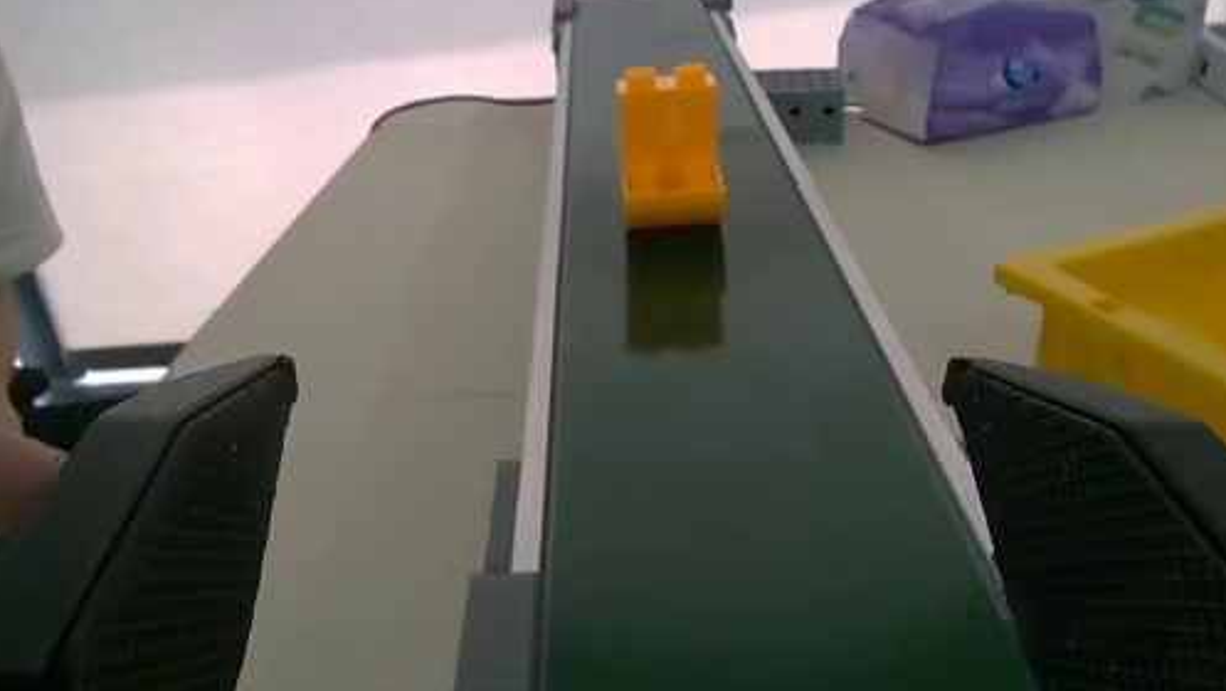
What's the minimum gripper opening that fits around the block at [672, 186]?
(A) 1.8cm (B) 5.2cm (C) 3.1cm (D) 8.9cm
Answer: (C)
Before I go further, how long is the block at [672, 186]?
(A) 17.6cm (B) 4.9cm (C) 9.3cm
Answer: (B)
